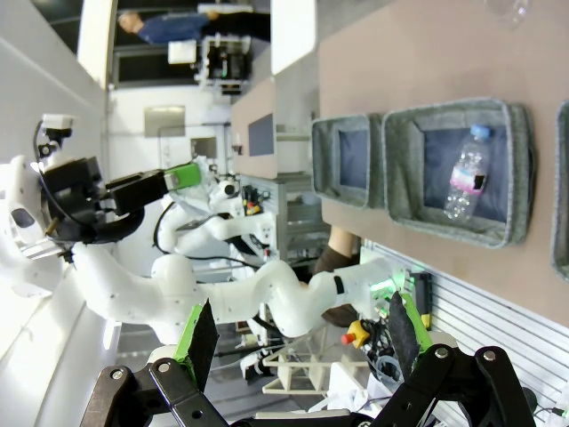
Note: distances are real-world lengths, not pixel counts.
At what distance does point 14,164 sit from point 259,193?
201.2 centimetres

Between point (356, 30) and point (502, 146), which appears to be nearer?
point (502, 146)

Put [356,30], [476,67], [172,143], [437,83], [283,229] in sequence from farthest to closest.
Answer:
[172,143] > [283,229] > [356,30] > [437,83] > [476,67]

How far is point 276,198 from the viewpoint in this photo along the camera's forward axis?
6.456 feet

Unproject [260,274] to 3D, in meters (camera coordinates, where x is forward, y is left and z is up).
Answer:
(0.912, 0.064, -0.146)

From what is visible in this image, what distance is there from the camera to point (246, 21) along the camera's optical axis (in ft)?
8.890

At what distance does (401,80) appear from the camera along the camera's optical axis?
2.126 feet

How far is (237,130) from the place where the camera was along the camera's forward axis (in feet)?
8.391

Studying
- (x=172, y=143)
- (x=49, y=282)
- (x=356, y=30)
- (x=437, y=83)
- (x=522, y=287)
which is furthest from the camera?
(x=172, y=143)

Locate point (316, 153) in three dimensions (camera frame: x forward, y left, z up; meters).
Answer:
(0.943, -0.096, 0.203)

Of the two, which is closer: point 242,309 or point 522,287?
point 522,287

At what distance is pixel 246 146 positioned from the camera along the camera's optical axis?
7.798ft

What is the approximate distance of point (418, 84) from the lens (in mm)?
601

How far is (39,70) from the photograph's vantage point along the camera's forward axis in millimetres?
2217

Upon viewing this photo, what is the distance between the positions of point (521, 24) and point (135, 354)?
4.628 metres

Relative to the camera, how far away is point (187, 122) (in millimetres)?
5915

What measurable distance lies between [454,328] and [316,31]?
1286mm

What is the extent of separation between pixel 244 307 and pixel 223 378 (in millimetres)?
3226

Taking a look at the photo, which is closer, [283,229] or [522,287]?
[522,287]

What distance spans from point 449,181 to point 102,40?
20.644ft

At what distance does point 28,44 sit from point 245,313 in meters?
2.889

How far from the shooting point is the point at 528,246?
410 millimetres

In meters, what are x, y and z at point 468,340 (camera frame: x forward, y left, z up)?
(0.687, -0.462, -0.293)
